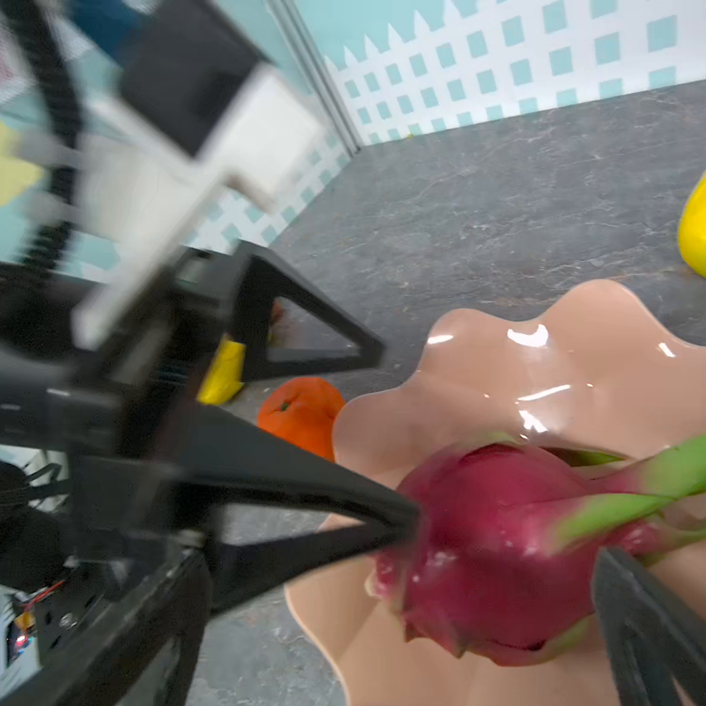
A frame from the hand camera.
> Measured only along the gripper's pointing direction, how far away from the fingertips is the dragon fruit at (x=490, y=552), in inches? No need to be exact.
2 in more.
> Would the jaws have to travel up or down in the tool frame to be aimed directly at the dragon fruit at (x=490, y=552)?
You'd move down.
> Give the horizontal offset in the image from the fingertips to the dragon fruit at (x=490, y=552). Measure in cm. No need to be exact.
4 cm to the right, more or less.
